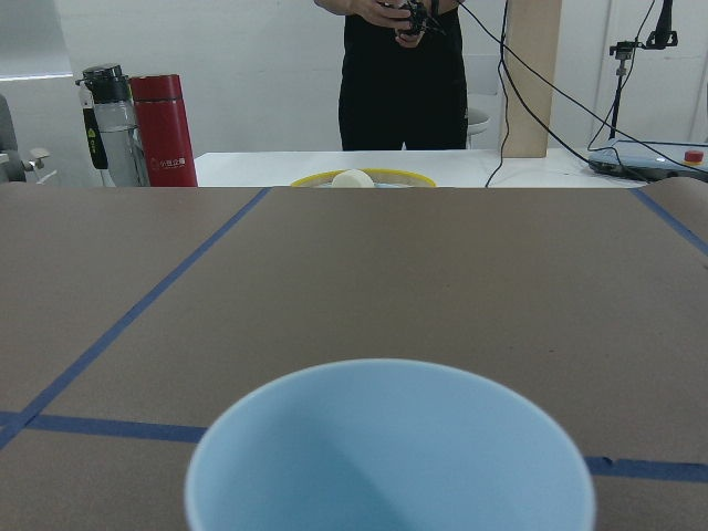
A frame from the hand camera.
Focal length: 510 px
<question>What margin of depth does the person at (398, 66) have over the red bottle at (162, 132) (centimeters)?</question>
<answer>78.9cm</answer>
<question>Depth reading at the spot at (512, 316) (centimeters)?</question>
<answer>32.0cm</answer>
<question>I need to know: is the spot at (639, 368) nearer the camera than the spot at (29, 281) is?</question>
<answer>Yep</answer>
<question>Depth of the spot at (260, 159) from the viewer (centimeters)?</question>
<answer>122.9cm</answer>
<question>What is the Euclidean distance between the red bottle at (162, 132) and the spot at (53, 253) (centimeters)?</question>
<answer>28.4cm</answer>
